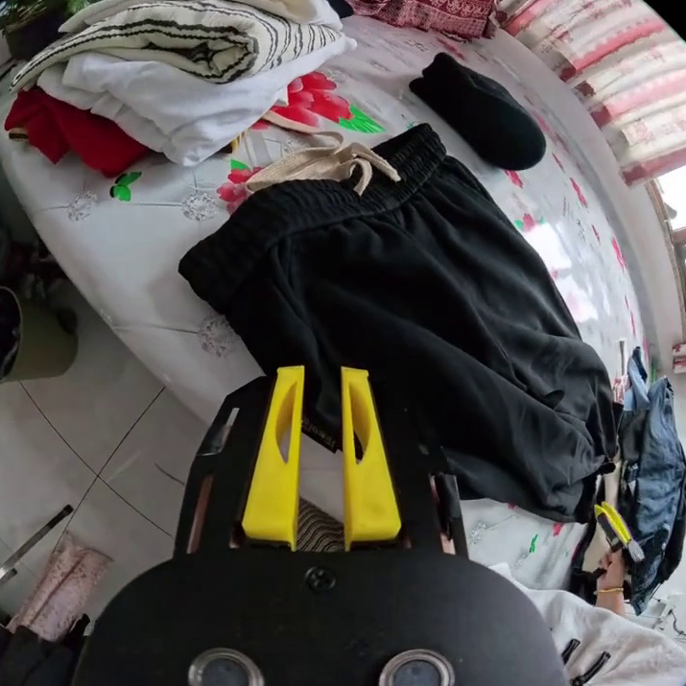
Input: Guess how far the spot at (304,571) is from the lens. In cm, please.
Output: Around 4.3cm.
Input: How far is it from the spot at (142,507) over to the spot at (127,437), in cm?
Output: That's roughly 26.6cm.
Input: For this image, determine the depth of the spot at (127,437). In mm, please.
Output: 712mm.
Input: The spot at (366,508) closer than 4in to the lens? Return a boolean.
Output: True
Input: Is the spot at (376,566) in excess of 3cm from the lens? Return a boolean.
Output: True
